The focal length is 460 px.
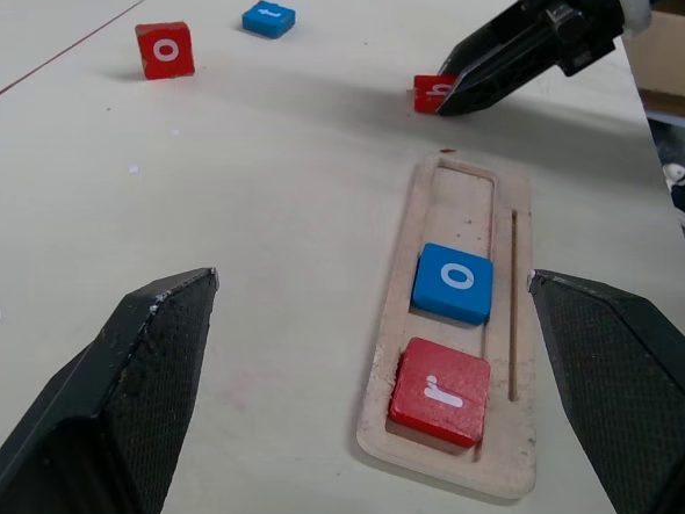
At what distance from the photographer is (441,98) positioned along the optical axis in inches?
11.21

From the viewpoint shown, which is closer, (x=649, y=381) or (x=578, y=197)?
(x=649, y=381)

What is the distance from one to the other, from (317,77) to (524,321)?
0.207 metres

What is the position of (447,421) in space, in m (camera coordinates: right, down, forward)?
(0.035, 0.055, 0.152)

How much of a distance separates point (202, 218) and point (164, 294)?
137 mm

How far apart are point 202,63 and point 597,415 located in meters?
0.298

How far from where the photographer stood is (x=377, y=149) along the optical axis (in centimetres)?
25.8

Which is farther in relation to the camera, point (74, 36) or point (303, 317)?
point (74, 36)

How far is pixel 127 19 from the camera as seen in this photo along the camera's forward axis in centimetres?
32.1

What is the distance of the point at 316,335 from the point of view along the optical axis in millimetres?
175

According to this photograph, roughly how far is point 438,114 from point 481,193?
0.247ft

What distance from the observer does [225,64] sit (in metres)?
0.297

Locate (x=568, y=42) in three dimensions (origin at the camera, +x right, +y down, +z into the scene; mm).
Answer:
(118, -113, 238)

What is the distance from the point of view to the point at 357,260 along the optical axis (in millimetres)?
202

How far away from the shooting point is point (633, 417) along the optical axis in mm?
70

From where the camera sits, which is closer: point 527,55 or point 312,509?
point 312,509

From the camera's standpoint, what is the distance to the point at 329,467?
0.145 metres

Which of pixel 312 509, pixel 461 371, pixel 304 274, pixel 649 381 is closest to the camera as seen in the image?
pixel 649 381

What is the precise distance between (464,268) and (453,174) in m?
0.073

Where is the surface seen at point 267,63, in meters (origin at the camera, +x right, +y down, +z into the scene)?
(-0.051, -0.132, 0.306)

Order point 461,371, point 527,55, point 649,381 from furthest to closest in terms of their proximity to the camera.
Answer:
point 527,55
point 461,371
point 649,381

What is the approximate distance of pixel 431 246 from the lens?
201 mm

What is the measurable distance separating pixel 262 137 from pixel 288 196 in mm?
49
